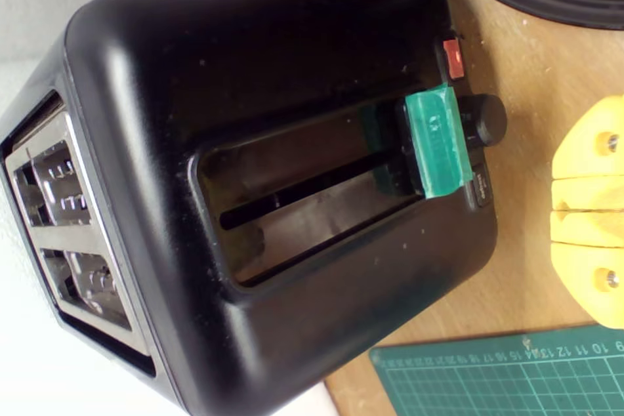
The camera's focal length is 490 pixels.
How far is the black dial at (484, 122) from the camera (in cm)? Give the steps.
True size: about 3.5 cm
Endpoints: (479, 94), (490, 146)
Size in the image = sqrt((490 - 479)^2 + (146 - 94)^2) = 53 px
Distance from the camera = focal length * true size / size in the image = 490 * 3.5 / 53 = 32.4 cm
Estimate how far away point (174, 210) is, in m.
0.218
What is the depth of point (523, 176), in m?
0.380
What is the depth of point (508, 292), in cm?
41.9
